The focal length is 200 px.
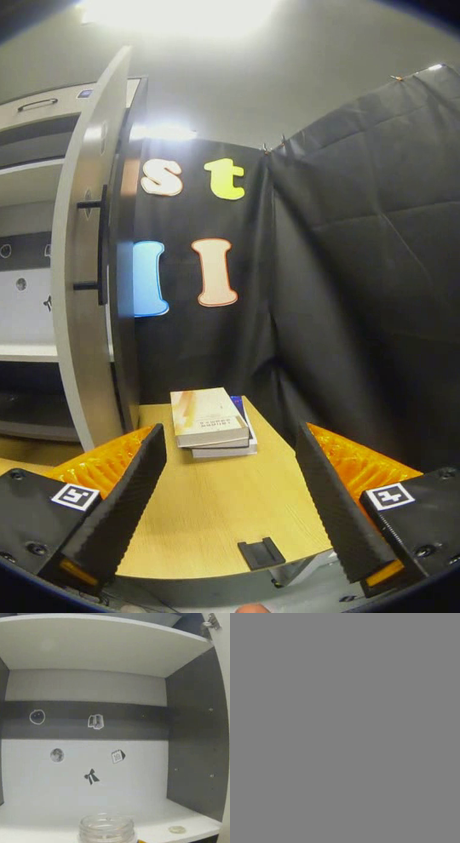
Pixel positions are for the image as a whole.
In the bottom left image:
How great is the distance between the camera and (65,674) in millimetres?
538

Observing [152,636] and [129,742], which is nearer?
[152,636]

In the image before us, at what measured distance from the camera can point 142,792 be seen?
0.544 meters

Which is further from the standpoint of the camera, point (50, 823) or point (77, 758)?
point (77, 758)

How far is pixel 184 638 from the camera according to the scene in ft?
1.211

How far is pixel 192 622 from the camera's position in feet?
1.423

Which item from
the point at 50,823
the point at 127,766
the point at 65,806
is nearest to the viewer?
the point at 50,823

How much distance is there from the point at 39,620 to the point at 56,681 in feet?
0.822

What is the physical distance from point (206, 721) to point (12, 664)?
1.745 feet

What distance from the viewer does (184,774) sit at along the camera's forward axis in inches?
18.94

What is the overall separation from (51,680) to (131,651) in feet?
0.809

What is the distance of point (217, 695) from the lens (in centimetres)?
37.4

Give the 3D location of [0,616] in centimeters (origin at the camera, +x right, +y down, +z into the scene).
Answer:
(-24.9, -29.6, 30.7)

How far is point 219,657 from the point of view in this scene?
351 mm

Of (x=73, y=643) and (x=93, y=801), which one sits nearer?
(x=73, y=643)

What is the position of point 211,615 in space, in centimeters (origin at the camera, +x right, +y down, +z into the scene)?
(23.1, -31.5, 34.3)

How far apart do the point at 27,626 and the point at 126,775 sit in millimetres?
498

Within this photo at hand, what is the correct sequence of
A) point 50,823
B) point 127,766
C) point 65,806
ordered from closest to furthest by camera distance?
point 50,823
point 65,806
point 127,766

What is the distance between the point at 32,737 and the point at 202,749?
0.439m

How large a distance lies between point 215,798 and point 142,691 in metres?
0.405

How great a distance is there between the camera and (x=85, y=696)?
0.542 m

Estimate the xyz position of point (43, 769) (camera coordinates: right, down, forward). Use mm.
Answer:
(-193, 126, 484)

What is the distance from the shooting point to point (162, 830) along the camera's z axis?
0.323 metres
